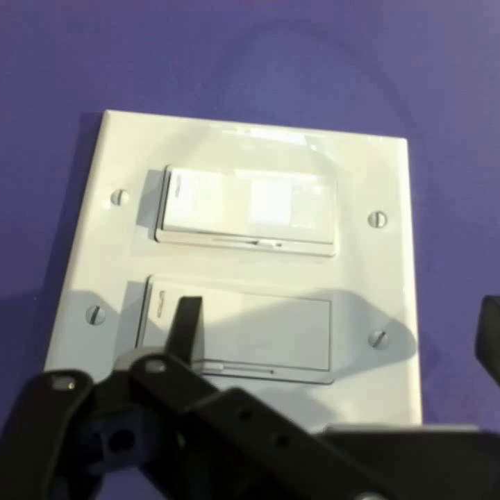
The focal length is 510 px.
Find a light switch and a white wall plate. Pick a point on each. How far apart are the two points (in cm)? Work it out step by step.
Light switch: pixel (236, 209), depth ≈ 19.0 cm
White wall plate: pixel (351, 275), depth ≈ 18.2 cm
Difference in the image plane ≈ 4.8 cm
Depth difference = 19.0 - 18.2 = 0.8 cm
Total distance = √(difference in the image plane² + depth difference²) = √(4.8² + 0.8²) = 4.9 cm
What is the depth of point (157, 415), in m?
0.107
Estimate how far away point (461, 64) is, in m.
0.233
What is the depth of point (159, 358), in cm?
11.6
